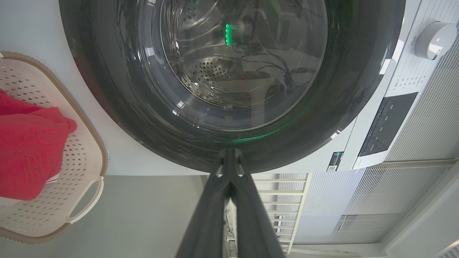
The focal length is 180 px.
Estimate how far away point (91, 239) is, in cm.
57.4
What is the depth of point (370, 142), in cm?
41.5
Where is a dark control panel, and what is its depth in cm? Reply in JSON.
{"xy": [387, 129], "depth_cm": 40.1}
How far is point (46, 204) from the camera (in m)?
0.357
